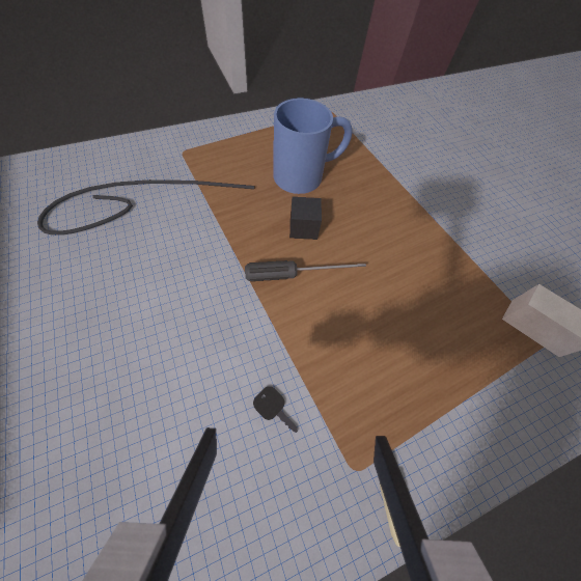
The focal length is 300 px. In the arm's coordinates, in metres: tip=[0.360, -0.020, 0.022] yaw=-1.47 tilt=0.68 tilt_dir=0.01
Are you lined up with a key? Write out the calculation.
Key: pixel (272, 406)
Where the gripper would land, going straight down: (285, 446)
Error right in the picture ≈ -0.013 m
Error up in the picture ≈ 0.031 m
Picture right, in the arm's axes = (cos(yaw), sin(yaw)) = (cos(-1.47), sin(-1.47)) = (0.101, -0.995)
Picture up, in the arm's axes = (-sin(yaw), cos(yaw)) = (0.995, 0.101)
Move = error right · picture right + error up · picture up = -0.013 · (0.101, -0.995) + 0.031 · (0.995, 0.101) = (0.030, 0.016) m
Goal = tip + move = (0.360, -0.020) + (0.030, 0.016) = (0.390, -0.004) m
Distance to move = √(0.030² + 0.016²) = 0.034 m
Lined up (within 0.02 m)? 0.034 ≥ 0.02, so no
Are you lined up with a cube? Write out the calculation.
Cube: pixel (305, 218)
Where the gripper would land, going straight down: (285, 446)
Error right in the picture ≈ 0.011 m
Error up in the picture ≈ 0.225 m
Picture right, in the arm's axes = (cos(yaw), sin(yaw)) = (cos(-1.47), sin(-1.47)) = (0.101, -0.995)
Picture up, in the arm's axes = (-sin(yaw), cos(yaw)) = (0.995, 0.101)
Move = error right · picture right + error up · picture up = 0.011 · (0.101, -0.995) + 0.225 · (0.995, 0.101) = (0.225, 0.012) m
Goal = tip + move = (0.360, -0.020) + (0.225, 0.012) = (0.585, -0.008) m
Distance to move = √(0.225² + 0.012²) = 0.225 m
Lined up (within 0.02 m)? 0.225 ≥ 0.02, so no
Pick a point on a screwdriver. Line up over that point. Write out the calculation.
Screwdriver: pixel (281, 270)
Where the gripper would land, going straight down: (285, 446)
Error right in the picture ≈ -0.012 m
Error up in the picture ≈ 0.165 m
Picture right, in the arm's axes = (cos(yaw), sin(yaw)) = (cos(-1.47), sin(-1.47)) = (0.101, -0.995)
Picture up, in the arm's axes = (-sin(yaw), cos(yaw)) = (0.995, 0.101)
Move = error right · picture right + error up · picture up = -0.012 · (0.101, -0.995) + 0.165 · (0.995, 0.101) = (0.163, 0.029) m
Goal = tip + move = (0.360, -0.020) + (0.163, 0.029) = (0.523, 0.009) m
Distance to move = √(0.163² + 0.029²) = 0.166 m
Lined up before the move (within 0.02 m)? 0.166 ≥ 0.02, so no
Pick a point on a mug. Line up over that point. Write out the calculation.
Mug: pixel (304, 148)
Where the gripper would land, going straight down: (285, 446)
Error right in the picture ≈ 0.005 m
Error up in the picture ≈ 0.298 m
Picture right, in the arm's axes = (cos(yaw), sin(yaw)) = (cos(-1.47), sin(-1.47)) = (0.101, -0.995)
Picture up, in the arm's axes = (-sin(yaw), cos(yaw)) = (0.995, 0.101)
Move = error right · picture right + error up · picture up = 0.005 · (0.101, -0.995) + 0.298 · (0.995, 0.101) = (0.297, 0.025) m
Goal = tip + move = (0.360, -0.020) + (0.297, 0.025) = (0.657, 0.005) m
Distance to move = √(0.297² + 0.025²) = 0.298 m
Lined up before the move (within 0.02 m)? 0.298 ≥ 0.02, so no
